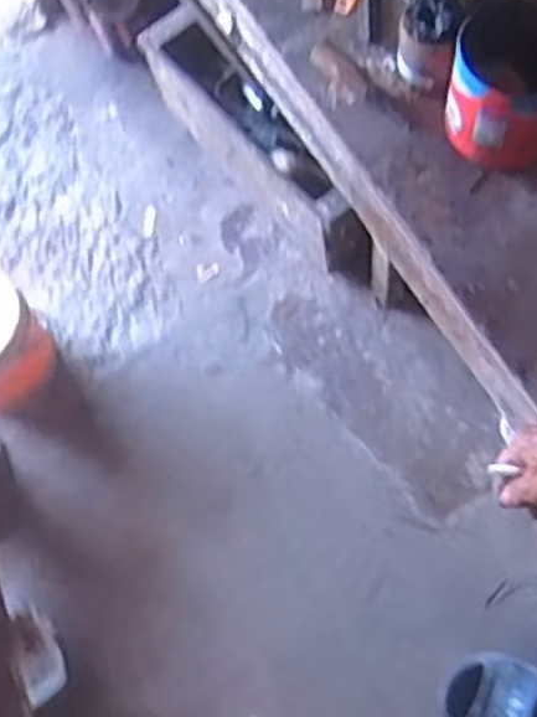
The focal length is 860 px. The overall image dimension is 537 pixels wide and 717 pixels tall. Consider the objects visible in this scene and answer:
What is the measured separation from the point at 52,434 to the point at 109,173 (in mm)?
524

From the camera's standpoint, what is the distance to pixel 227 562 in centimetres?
145.1

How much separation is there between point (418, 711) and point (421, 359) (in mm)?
577

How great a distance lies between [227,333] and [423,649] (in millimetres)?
628

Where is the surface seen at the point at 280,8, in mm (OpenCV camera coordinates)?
(19, -507, 1241)

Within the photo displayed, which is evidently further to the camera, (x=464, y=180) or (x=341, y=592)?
(x=341, y=592)

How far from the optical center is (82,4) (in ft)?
5.758

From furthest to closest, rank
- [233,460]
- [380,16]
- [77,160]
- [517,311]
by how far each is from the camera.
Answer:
[77,160]
[233,460]
[380,16]
[517,311]

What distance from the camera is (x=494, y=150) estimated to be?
106.2 cm

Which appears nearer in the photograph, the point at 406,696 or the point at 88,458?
the point at 406,696

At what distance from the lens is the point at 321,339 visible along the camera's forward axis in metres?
1.547

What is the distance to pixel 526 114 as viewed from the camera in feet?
3.283

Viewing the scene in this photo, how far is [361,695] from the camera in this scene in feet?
4.475

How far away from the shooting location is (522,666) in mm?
1287

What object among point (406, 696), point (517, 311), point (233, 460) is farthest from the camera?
point (233, 460)

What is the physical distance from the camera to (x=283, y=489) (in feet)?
4.774

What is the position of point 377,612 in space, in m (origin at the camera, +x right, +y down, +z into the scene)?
(0.177, 0.406, 1.386)

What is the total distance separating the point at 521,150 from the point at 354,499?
653 millimetres

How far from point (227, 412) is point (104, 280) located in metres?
0.358

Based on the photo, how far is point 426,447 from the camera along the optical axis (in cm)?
145.5

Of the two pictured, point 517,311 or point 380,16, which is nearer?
point 517,311

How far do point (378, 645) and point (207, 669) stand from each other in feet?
0.900

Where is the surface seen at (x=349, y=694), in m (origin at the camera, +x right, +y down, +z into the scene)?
(0.129, 0.525, 1.365)
